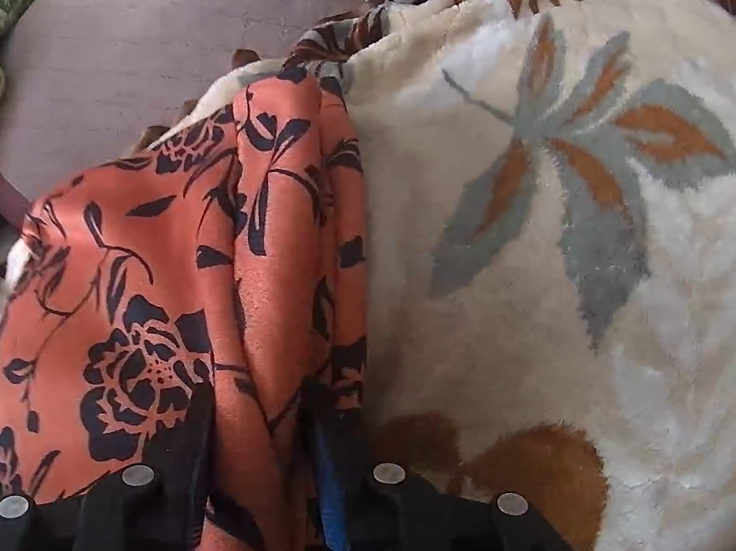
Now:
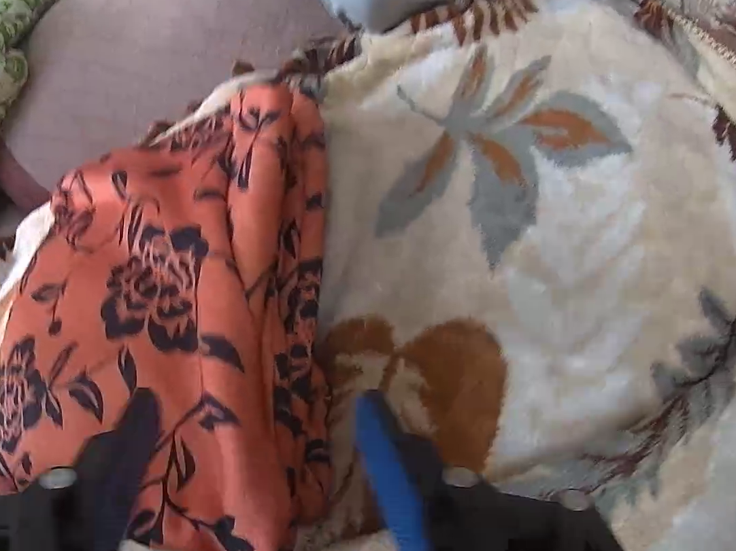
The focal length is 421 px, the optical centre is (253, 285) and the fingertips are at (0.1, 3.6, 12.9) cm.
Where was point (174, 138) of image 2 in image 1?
[161, 152]
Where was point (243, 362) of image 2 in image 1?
[259, 535]
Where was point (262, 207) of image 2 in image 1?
[286, 280]
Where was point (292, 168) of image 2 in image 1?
[321, 205]
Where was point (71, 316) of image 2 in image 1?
[48, 411]
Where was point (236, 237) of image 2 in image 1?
[250, 331]
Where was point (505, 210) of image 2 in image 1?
[607, 255]
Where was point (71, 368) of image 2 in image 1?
[51, 487]
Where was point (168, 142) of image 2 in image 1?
[153, 157]
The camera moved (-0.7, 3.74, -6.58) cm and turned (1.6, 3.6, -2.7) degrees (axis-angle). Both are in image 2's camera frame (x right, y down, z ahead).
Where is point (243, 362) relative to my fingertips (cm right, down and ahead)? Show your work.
In image 1: (259, 535)
Lens distortion: too large to triangulate
Depth by eye ≈ 15.7 cm
Right of the camera = (x − centre x) × depth ÷ focal length = (243 − 253) × 15.7 ÷ 421 = -0.4 cm
Down from the camera = (y − centre y) × depth ÷ focal length = (362 − 285) × 15.7 ÷ 421 = 2.9 cm
Offset = (right, down, depth) − fingertips = (-0.4, 2.9, 15.7) − (0.1, 3.6, 12.9) = (-0.5, -0.7, 2.8) cm
Between the fingers? no
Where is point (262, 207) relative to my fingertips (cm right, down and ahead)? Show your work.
In image 1: (286, 280)
Lens distortion: small
With the camera's turn undone = (286, 280) rotated by (-1.6, -3.6, 2.7) degrees = (259, 293)
Disparity in y = 293 − 207 = 86 px
Pixels from centre = 293 − 285 = 8 px
Depth = (focal length × move down − pixels from centre × move ahead) ÷ disparity = (421 × 3.74 − 8 × (-6.58)) ÷ 86 = (1574.54 − (-52.64)) ÷ 86 = 1627.18 ÷ 86 = 18.9 cm
Right of the camera = (x − centre x) × depth ÷ focal length = (262 − 253) × 18.9 ÷ 421 = 0.4 cm
Down from the camera = (y − centre y) × depth ÷ focal length = (207 − 285) × 18.9 ÷ 421 = -3.5 cm
Offset = (right, down, depth) − fingertips = (0.4, -3.5, 18.9) − (0.1, 3.6, 12.9) = (0.3, -7.1, 6.0) cm
Between the fingers? no
